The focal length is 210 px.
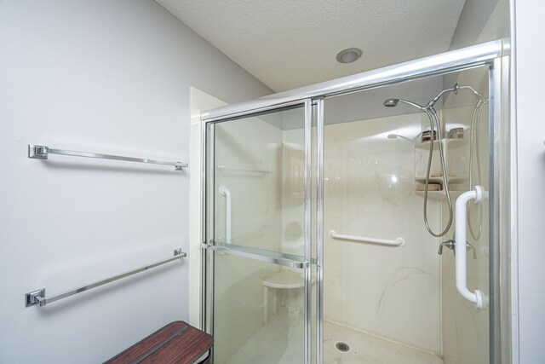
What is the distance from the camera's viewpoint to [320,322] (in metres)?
1.05

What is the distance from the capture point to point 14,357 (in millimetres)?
652

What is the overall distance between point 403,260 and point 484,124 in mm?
1317

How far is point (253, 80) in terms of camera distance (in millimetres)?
1822

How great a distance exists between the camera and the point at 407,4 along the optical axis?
1.04 meters

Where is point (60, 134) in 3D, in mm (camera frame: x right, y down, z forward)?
(-777, -174, 751)

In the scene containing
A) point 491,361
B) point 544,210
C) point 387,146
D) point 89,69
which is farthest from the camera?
point 387,146

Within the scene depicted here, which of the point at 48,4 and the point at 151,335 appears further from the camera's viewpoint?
the point at 151,335

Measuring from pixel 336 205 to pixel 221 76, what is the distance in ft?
4.79

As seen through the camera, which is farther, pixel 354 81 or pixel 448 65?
pixel 354 81

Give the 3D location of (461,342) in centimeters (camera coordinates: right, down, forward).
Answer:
(100, 85, 109)

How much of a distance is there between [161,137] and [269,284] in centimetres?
104

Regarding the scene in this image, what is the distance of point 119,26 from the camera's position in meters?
0.92

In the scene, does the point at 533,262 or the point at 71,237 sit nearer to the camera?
the point at 533,262

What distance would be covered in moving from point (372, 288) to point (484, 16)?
1.88 meters

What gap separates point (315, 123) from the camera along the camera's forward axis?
1.04m

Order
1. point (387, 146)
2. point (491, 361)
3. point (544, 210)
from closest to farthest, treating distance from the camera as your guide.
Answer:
point (544, 210), point (491, 361), point (387, 146)

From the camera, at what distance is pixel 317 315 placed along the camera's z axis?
3.47ft

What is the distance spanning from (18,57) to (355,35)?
154cm

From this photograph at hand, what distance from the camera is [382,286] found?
177 centimetres

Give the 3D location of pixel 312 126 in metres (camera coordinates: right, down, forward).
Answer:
(0.20, -0.28, 1.04)

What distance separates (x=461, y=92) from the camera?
3.43 ft

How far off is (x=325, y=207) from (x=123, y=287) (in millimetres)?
1620
